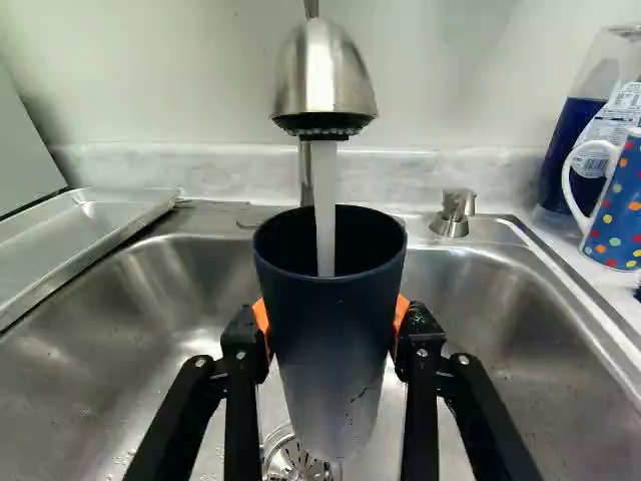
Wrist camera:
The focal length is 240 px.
pixel (297, 403) depth estimate = 5.5 inches
range delta pixel (164, 188) minus pixel (489, 84) = 3.7 inches
depth of pixel (540, 367) = 9.6 inches
distance from camera to pixel (528, 106) = 13.5 inches
